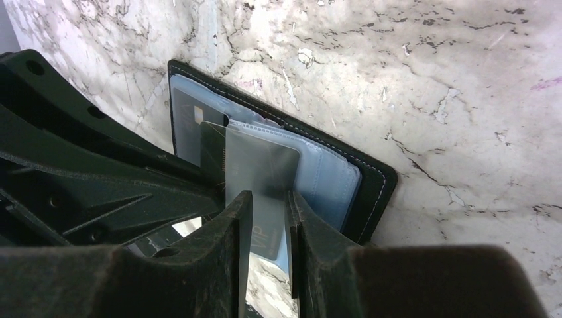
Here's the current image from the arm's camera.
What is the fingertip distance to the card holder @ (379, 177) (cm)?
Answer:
5.8
